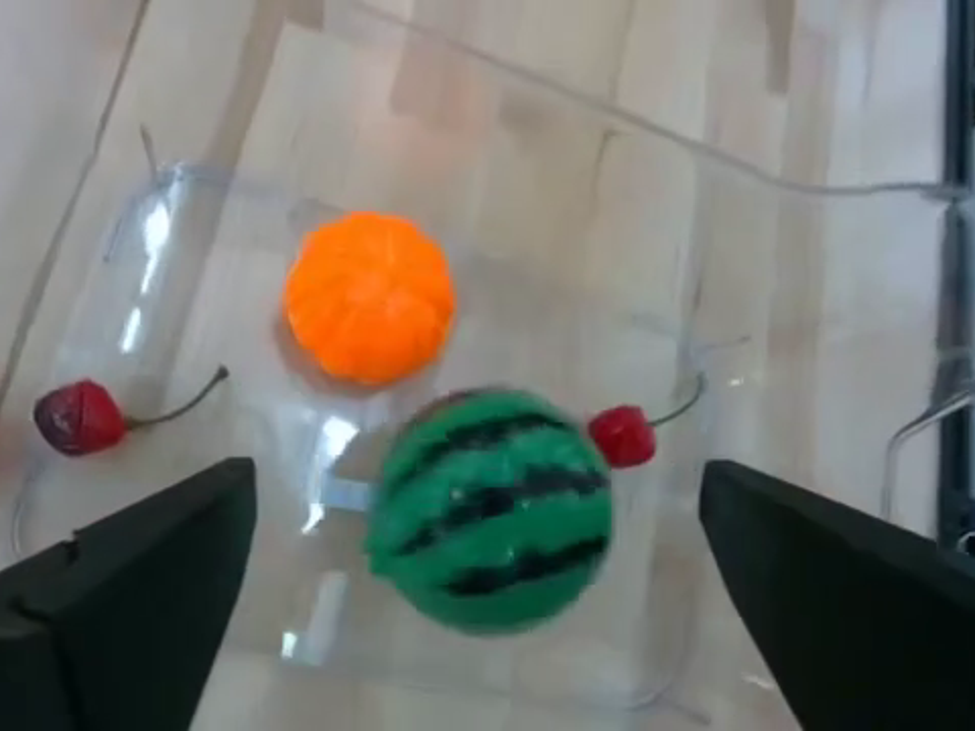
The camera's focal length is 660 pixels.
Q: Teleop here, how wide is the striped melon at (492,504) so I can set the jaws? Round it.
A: Close to 6 centimetres.
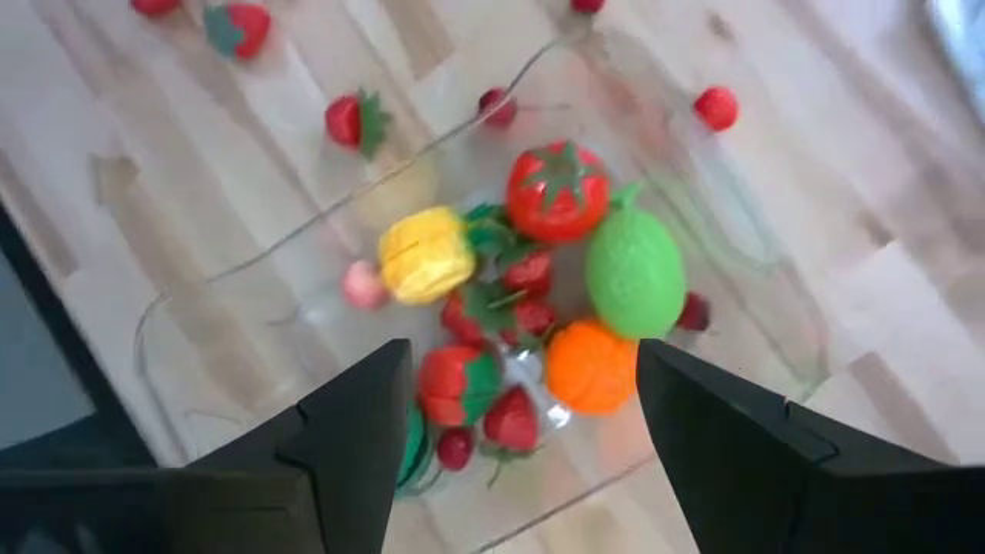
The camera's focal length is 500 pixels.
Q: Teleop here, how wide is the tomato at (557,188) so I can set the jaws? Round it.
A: Close to 5 centimetres.
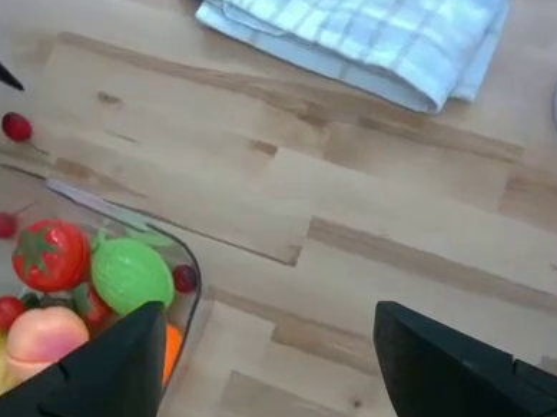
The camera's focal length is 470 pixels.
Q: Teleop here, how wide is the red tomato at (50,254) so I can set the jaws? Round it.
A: Close to 5 centimetres.
